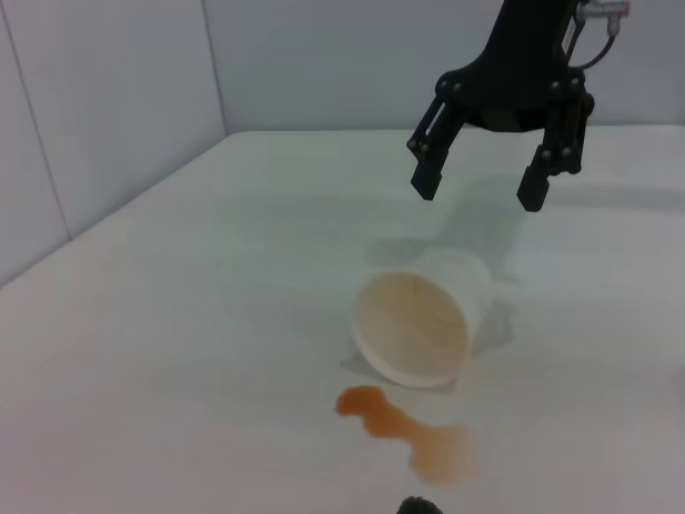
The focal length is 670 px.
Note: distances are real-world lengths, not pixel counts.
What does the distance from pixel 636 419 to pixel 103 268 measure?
1.369 feet

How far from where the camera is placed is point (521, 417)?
14.41 inches

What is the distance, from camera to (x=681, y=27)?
0.767 meters

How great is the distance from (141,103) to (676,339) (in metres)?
0.572

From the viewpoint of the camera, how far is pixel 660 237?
55.9cm

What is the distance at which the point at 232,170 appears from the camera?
2.601 feet

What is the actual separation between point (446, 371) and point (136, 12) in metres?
0.538

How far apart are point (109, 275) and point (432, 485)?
340 mm

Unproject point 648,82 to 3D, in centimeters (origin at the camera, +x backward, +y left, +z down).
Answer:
(-80.3, -35.6, -20.3)

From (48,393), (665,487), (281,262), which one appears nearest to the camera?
(665,487)

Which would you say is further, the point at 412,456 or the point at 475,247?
the point at 475,247

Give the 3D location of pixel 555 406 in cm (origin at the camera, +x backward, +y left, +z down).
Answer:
(-37.2, -11.6, 8.2)

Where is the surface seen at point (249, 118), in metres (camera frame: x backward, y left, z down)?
(-0.932, 0.128, -0.191)

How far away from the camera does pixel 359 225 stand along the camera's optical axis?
2.027 ft

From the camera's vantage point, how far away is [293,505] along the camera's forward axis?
317 mm

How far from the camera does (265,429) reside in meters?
0.368

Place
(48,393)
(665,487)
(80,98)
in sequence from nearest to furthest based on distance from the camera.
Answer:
(665,487)
(48,393)
(80,98)

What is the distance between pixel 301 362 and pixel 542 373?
0.476ft

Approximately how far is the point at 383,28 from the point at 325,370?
1.808ft

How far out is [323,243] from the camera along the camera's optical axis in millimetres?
586

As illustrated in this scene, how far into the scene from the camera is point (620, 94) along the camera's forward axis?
817 millimetres

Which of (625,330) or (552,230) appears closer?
(625,330)

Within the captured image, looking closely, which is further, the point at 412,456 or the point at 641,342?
the point at 641,342
